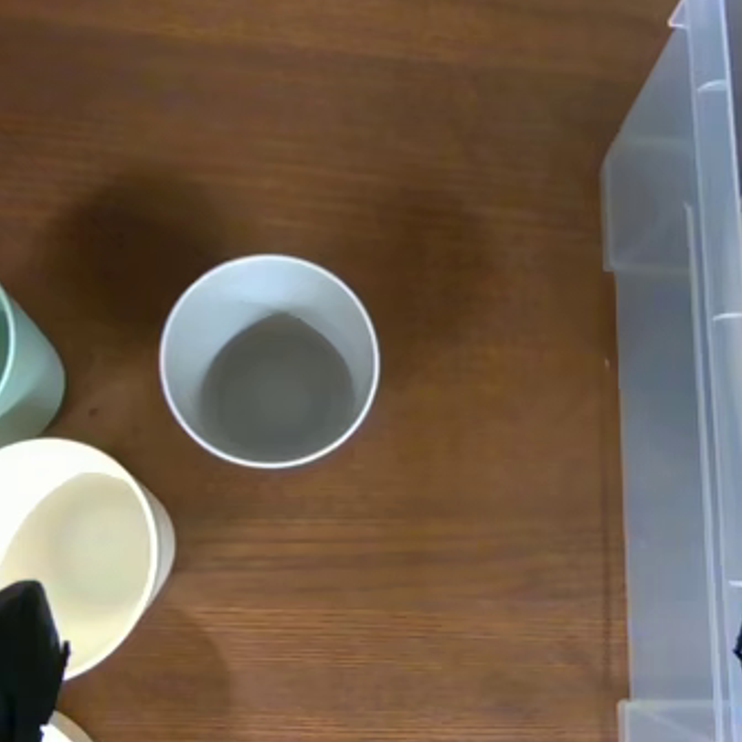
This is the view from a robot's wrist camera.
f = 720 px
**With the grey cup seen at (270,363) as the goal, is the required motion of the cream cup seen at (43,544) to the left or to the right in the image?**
right

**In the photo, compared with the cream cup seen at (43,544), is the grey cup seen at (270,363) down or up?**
up

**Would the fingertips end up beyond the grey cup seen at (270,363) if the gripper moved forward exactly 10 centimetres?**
no

